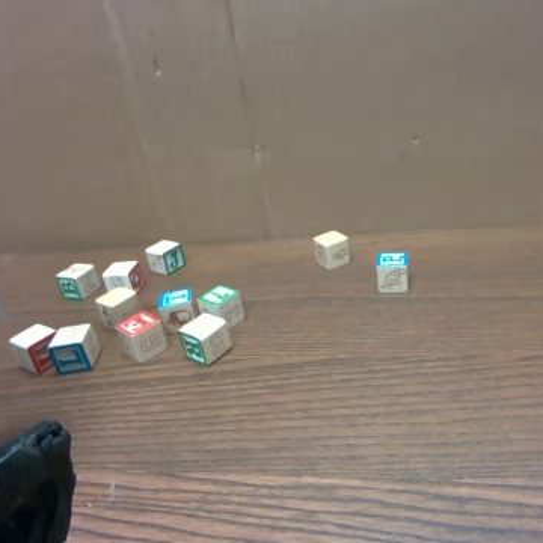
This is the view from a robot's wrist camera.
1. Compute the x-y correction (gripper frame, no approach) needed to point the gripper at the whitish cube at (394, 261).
right by 62 millimeters / down by 120 millimeters
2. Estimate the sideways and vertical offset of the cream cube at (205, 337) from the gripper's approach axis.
left by 103 millimeters / down by 149 millimeters
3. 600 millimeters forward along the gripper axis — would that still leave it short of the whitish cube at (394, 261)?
no
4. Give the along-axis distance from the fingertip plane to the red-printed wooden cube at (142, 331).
292 millimeters
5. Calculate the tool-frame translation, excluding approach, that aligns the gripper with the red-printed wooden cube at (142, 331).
left by 163 millimeters / down by 155 millimeters
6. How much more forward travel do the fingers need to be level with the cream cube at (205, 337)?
275 millimeters
